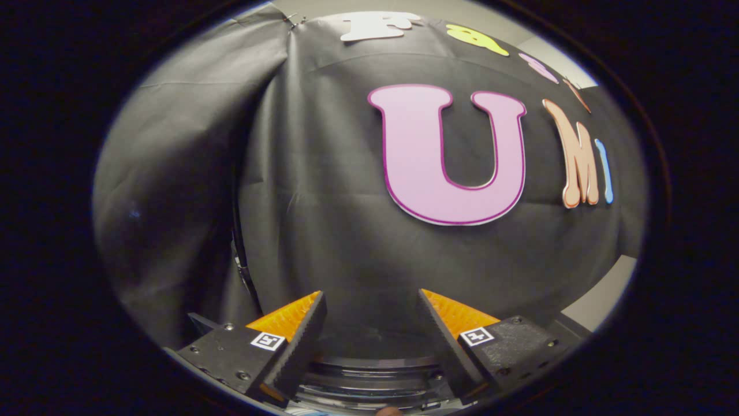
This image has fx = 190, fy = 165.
- Say the depth of the spot at pixel (497,228). No need to be exact. Write numbers in words.
- Twenty-nine centimetres
- Say the depth of the spot at pixel (298,185). No need to be exact. Write numbers in words.
- Thirty-two centimetres
- Say the depth of the spot at pixel (222,262). No need to be exact. Write numbers in words.
- Twenty-five centimetres
- Say the depth of the spot at pixel (433,137). No need to be exact. Write numbers in words.
- Twenty-eight centimetres
- Say the depth of the spot at pixel (250,285). No need to be exact. Write numbers in words.
- Twenty-nine centimetres
- Say the depth of the spot at pixel (396,326). No need to be exact. Write numbers in words.
- Thirty-five centimetres
- Give the depth of the spot at pixel (502,104) relative to the camera. No need to be exact. Write numbers in words.
- Twenty-four centimetres
